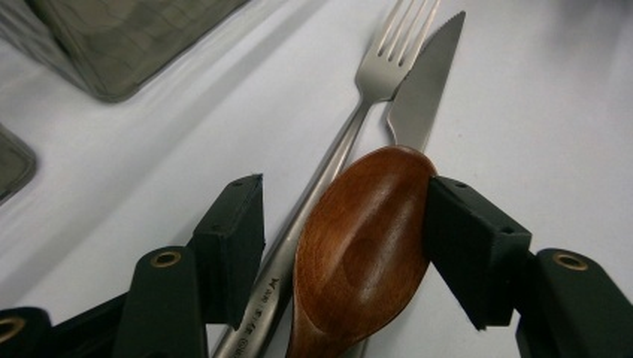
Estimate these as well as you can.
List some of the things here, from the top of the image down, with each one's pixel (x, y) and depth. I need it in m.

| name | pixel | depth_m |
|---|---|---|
| silver metal fork | [393, 52] | 0.171 |
| silver metal knife | [411, 115] | 0.153 |
| brown wooden spoon | [360, 260] | 0.103 |

